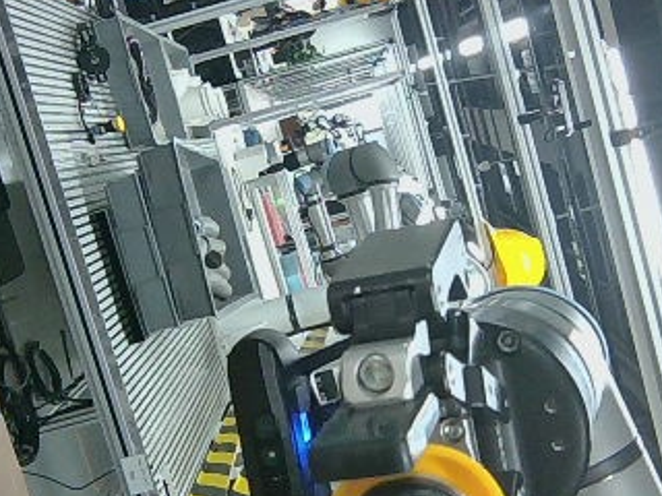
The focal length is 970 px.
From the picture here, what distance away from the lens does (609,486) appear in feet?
1.583

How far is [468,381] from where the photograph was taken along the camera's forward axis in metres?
0.306

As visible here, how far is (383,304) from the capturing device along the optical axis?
0.293 meters

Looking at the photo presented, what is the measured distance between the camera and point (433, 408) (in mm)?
286

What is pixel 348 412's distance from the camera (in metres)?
0.276

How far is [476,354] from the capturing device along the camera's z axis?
31.8 cm

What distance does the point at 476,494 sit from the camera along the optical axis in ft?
0.832
